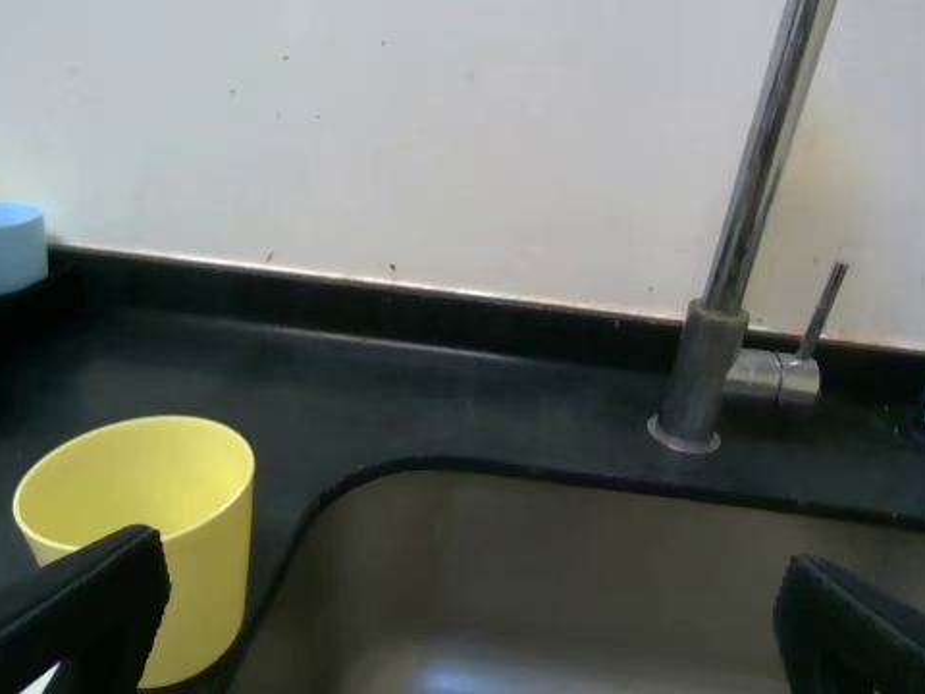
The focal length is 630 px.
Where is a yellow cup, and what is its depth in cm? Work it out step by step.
Position in the image: (155, 471)
Edge pixels: (85, 435), (240, 619)
Size in pixels = √((240 − 85)² + (619 − 435)²) = 241 px
Physical size ≈ 9.7 cm
Distance from the camera = focal length × physical size / size in pixels = 630 × 9.7 / 241 = 25.4 cm
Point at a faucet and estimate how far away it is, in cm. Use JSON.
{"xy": [719, 369], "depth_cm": 41.5}
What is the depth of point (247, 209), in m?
0.53
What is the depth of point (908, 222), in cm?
50.0
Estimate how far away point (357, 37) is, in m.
0.47
